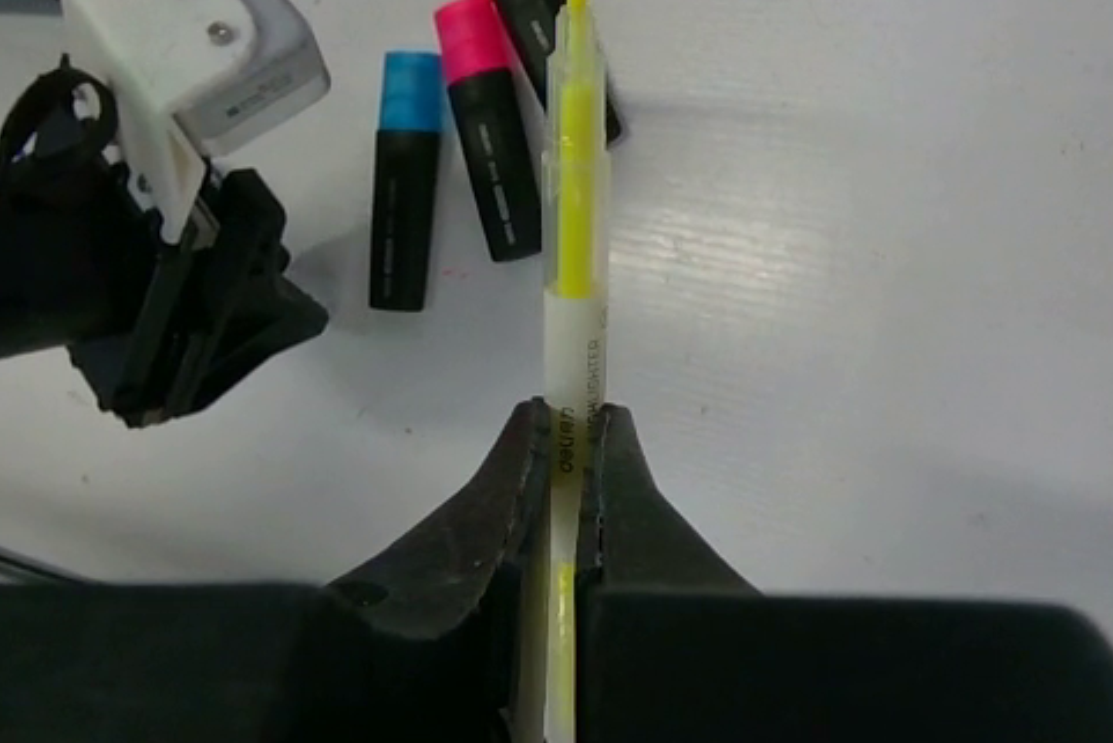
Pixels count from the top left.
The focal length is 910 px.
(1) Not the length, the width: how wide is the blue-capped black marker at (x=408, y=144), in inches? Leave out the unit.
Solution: 1.0
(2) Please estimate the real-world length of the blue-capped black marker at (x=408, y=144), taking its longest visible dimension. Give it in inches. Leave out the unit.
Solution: 4.0
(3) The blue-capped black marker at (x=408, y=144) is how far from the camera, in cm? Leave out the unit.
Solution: 36.2
